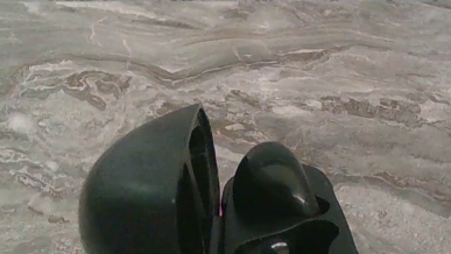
If the image were rotated a full 360 degrees, which side would the lid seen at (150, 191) be on, right or left?
a. left
b. right
Answer:
a
If the image were mistakenly rotated 180 degrees, which side of centre would the lid land on, left or right?
a. left
b. right
Answer:
b
